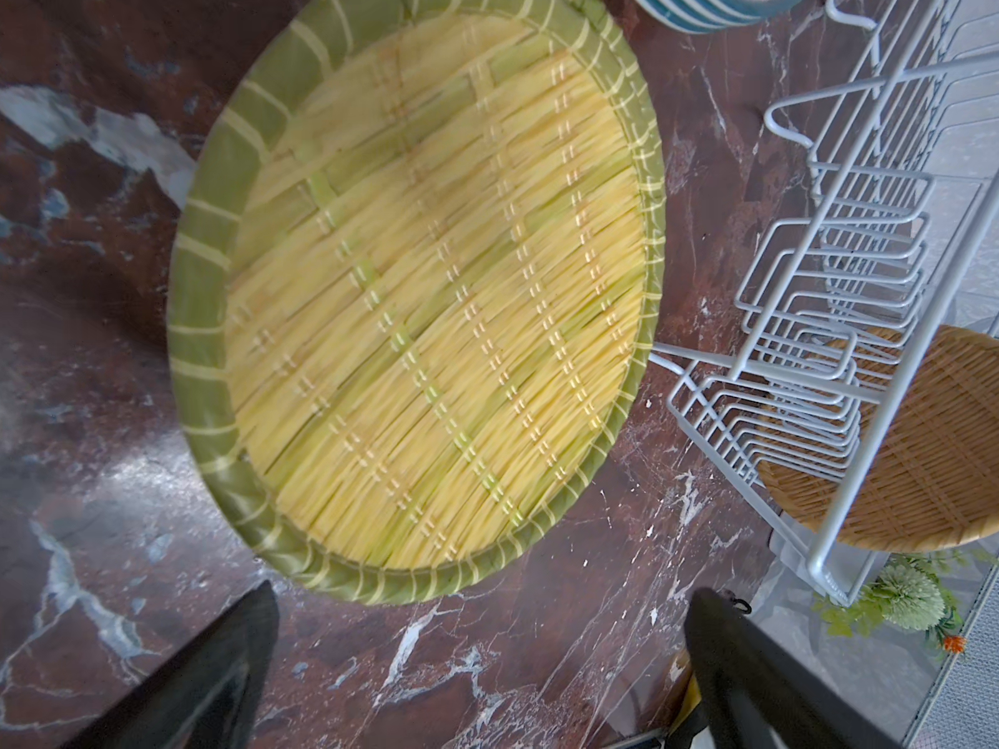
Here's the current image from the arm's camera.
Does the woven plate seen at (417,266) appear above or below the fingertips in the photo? above
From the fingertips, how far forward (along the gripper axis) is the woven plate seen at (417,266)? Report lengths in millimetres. 64 millimetres
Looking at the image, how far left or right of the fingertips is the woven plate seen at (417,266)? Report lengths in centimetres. left 1.9 centimetres
